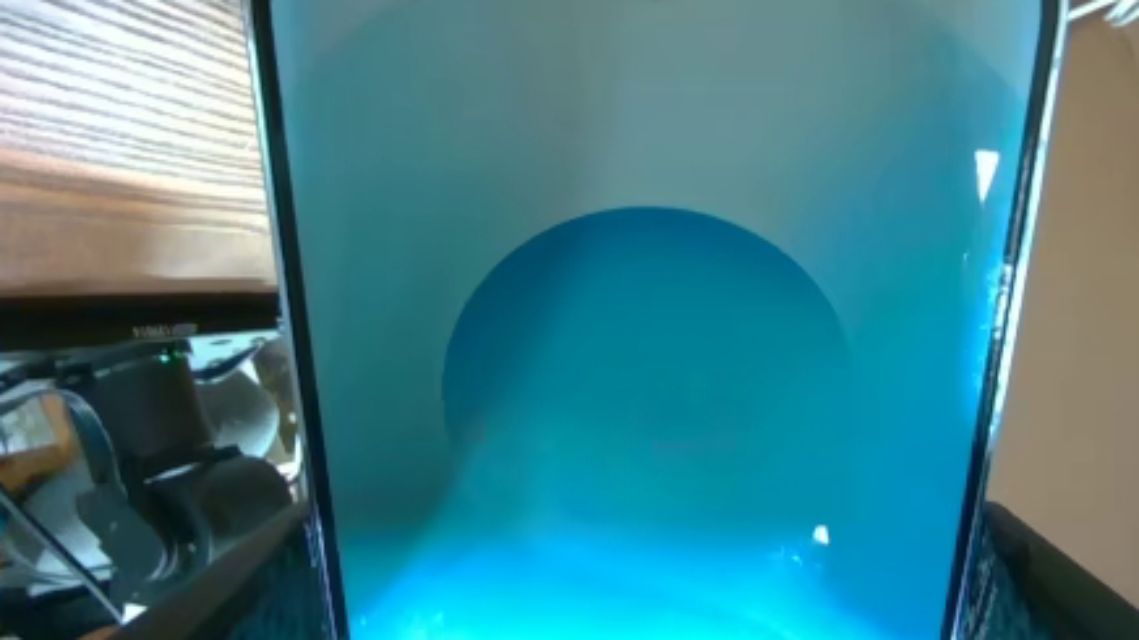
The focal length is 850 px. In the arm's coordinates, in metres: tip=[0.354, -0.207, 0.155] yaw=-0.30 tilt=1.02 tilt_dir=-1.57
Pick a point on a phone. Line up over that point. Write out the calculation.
Phone: at (657, 124)
Going straight down, the gripper lands at: (646, 544)
Gap right in the picture ≈ 0.018 m
Gap up in the picture ≈ 0.027 m
Picture right, in the arm's axes = (cos(yaw), sin(yaw)) = (cos(-0.30), sin(-0.30)) = (0.955, -0.296)
Picture up, in the arm's axes = (-sin(yaw), cos(yaw)) = (0.296, 0.955)
Move = gap right * picture right + gap up * picture up = 0.018 * (0.955, -0.296) + 0.027 * (0.296, 0.955) = (0.025, 0.020) m
Target = tip + move = (0.354, -0.207) + (0.025, 0.020) = (0.379, -0.187) m
Length of the move = sqrt(0.025^2 + 0.020^2) = 0.032 m
Lined up before the move (within 0.02 m)? 0.032 >= 0.02, so no
